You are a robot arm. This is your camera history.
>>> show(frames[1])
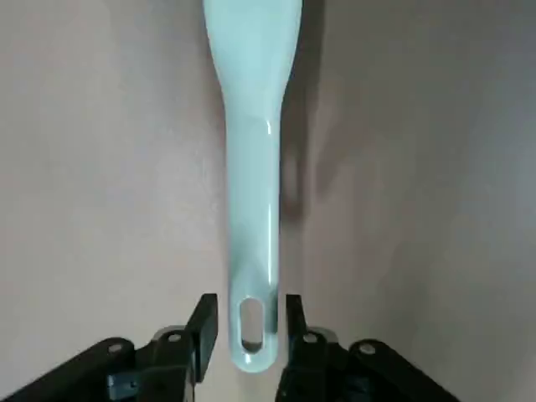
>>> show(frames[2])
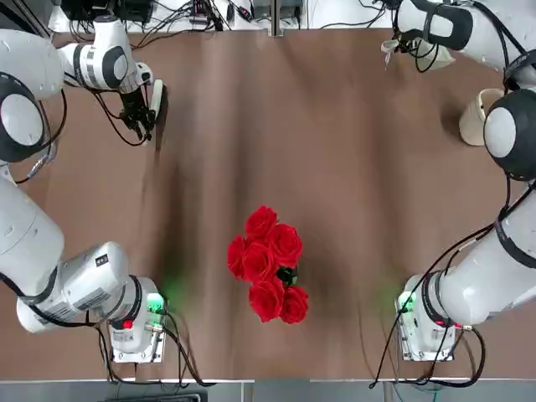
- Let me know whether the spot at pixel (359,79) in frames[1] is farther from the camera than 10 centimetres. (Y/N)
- Y
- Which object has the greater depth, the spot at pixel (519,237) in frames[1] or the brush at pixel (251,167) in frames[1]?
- The spot at pixel (519,237) in frames[1]
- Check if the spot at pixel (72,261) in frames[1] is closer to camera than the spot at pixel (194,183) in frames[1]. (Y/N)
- N
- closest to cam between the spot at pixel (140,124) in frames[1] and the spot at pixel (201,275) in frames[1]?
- The spot at pixel (140,124) in frames[1]
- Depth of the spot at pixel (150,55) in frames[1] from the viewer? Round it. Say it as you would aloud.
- Seventeen centimetres
